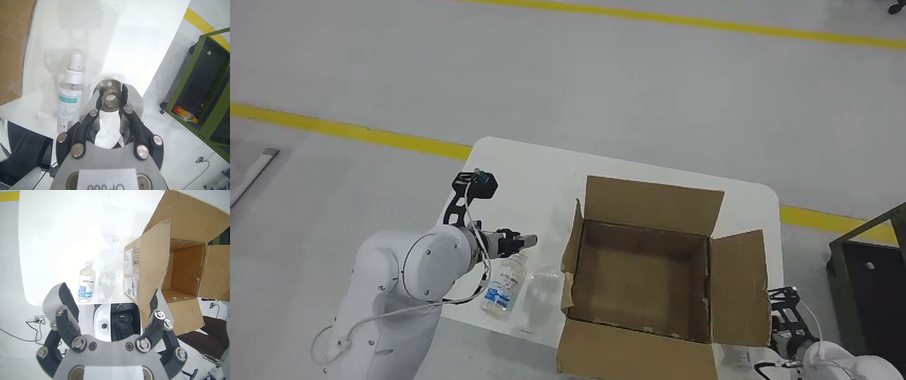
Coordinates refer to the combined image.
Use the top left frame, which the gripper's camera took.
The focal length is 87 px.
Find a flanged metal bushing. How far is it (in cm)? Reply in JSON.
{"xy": [107, 84], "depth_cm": 12.9}
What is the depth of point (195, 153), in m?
1.025
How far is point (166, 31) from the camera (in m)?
0.137
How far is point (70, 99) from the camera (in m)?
0.134
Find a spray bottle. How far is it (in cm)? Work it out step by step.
Pixel: (69, 100)
Edge pixels: (59, 91), (81, 95)
Size in pixels = √((81 − 59)² + (95 − 91)²) = 22 px
Real size ≈ 3.4 cm
Depth = focal length × real size ÷ size in pixels = 87 × 3.4 ÷ 22 = 13.4 cm
